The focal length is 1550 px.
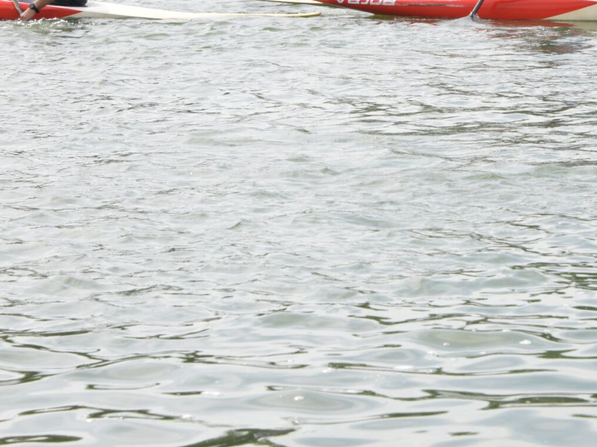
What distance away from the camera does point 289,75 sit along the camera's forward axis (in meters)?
12.2

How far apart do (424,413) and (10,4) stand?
1049 cm

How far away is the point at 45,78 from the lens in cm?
1216

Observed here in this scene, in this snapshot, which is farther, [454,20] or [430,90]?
[454,20]

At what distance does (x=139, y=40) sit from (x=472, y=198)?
257 inches

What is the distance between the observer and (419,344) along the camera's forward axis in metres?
6.01

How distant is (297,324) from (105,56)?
289 inches

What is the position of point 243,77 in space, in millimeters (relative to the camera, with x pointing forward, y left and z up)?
(12108, 426, 1137)

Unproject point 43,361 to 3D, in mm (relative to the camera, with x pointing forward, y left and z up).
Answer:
(5919, 942, -510)

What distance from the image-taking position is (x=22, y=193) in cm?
845

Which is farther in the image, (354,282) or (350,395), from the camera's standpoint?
(354,282)

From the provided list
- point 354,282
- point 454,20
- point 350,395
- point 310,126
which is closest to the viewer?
point 350,395

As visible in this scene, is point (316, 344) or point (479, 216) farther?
point (479, 216)

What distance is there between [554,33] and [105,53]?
160 inches

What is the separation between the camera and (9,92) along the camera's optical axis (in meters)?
11.6

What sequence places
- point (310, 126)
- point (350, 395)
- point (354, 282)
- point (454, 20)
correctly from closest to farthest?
1. point (350, 395)
2. point (354, 282)
3. point (310, 126)
4. point (454, 20)

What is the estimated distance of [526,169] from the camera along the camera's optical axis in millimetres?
8765

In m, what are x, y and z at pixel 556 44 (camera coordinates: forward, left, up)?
(13.51, -2.27, 1.58)

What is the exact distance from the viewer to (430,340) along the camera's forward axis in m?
6.05

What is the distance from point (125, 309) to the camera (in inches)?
256

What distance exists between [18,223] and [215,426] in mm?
2896

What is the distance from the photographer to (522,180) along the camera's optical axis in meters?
8.50

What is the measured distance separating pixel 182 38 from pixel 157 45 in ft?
1.50
